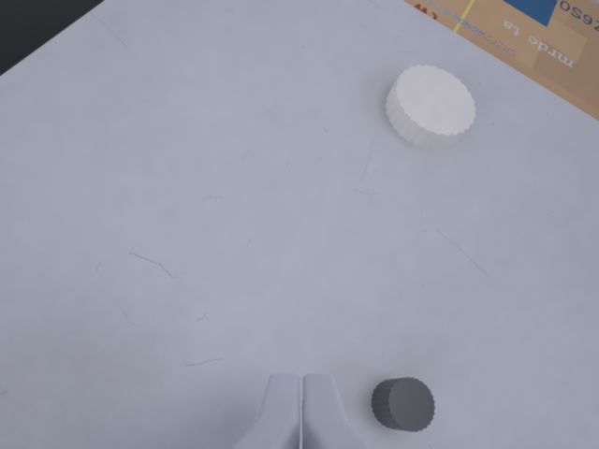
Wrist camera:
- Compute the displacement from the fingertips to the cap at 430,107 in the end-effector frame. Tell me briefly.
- 6.4 cm right, 7.9 cm up and 11.8 cm forward, gripper frame.
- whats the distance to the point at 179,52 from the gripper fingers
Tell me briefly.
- approx 16.9 cm
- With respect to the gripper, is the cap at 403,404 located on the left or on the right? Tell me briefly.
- The cap at 403,404? right.
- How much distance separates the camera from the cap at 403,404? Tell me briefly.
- 14.2 cm.
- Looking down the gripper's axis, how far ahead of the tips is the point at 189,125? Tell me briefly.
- The point at 189,125 is 9.4 cm ahead.
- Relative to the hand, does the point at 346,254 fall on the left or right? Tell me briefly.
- Should be right.
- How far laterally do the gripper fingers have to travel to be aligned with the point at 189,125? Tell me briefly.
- About 5.1 cm left, I think.
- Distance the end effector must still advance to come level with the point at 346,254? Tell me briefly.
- The point at 346,254 is 7.1 cm ahead.
